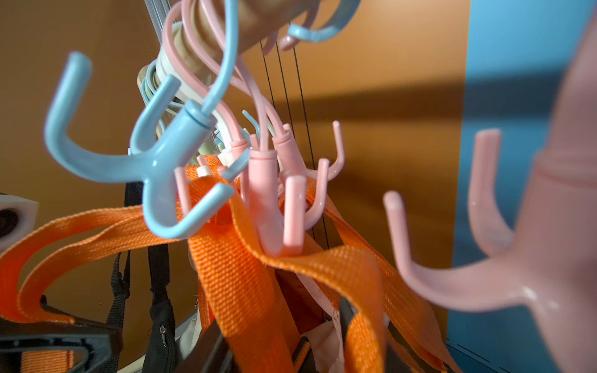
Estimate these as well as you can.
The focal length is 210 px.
Depth estimate for point 385,101, please. Answer: 0.253 meters, roughly.
Depth estimate for point 89,48, please. Answer: 0.458 meters, roughly.
Depth estimate for point 390,138, please. Answer: 0.265 meters, roughly.
Depth estimate for point 352,44, please. Answer: 0.253 meters, roughly.
Depth estimate for point 106,361, please. Answer: 0.130 meters, roughly.
Depth estimate for point 455,189, please. Answer: 0.234 meters, roughly.
